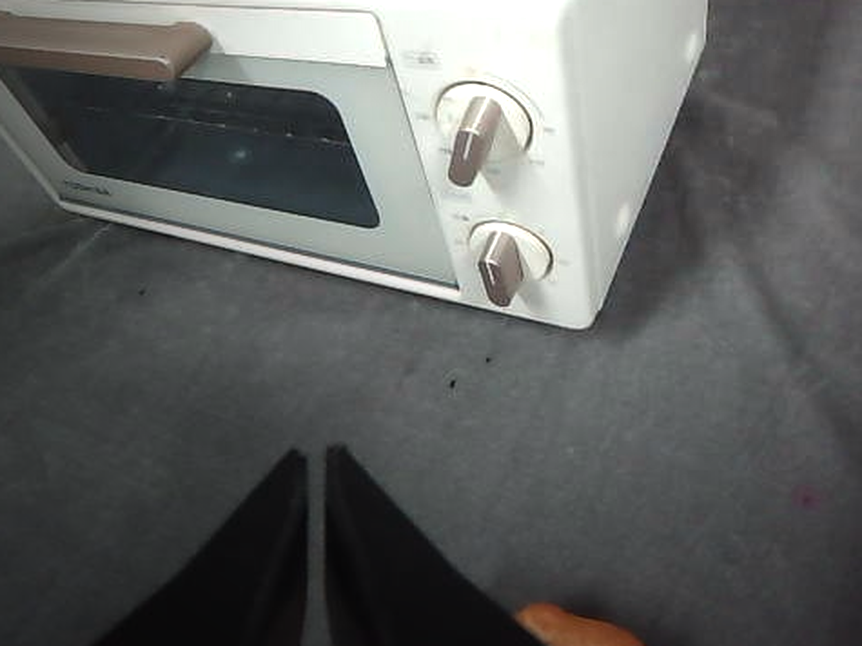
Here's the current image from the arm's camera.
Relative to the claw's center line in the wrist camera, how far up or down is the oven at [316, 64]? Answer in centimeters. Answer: up: 3.5 cm
